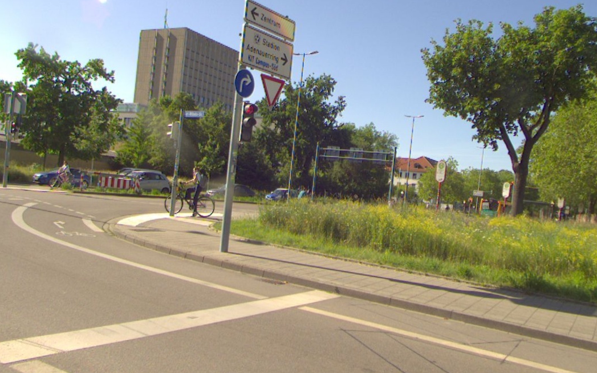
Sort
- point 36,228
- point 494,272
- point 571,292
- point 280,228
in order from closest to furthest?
point 571,292 → point 494,272 → point 36,228 → point 280,228

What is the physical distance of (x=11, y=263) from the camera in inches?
334

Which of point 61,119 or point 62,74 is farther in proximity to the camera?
point 62,74

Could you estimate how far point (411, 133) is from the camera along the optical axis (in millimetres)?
74165

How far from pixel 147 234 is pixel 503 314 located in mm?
8748

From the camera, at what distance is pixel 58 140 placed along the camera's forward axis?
49691mm

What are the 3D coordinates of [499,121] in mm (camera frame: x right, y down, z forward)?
(9277, -2906, 26309)

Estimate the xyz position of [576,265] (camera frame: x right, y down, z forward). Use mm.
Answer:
(5914, 1620, 12040)

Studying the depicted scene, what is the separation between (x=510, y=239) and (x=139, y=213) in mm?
12077

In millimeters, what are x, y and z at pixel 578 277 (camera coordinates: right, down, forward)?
(5632, 1760, 11388)

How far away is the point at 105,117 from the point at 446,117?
36116 mm

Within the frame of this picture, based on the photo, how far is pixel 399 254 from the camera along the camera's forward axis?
540 inches

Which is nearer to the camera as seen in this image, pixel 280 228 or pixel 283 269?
pixel 283 269

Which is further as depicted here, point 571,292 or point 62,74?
point 62,74

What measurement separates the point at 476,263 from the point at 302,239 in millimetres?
4261

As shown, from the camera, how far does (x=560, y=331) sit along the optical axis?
817 centimetres

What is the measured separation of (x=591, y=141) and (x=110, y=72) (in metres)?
43.6

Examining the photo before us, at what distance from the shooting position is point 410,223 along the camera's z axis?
14.0 metres

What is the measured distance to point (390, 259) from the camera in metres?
12.9

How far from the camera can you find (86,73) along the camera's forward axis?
55.7m

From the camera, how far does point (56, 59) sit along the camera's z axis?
51.5 m

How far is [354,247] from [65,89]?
4687cm

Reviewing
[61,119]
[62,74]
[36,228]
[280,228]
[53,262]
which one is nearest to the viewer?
[53,262]
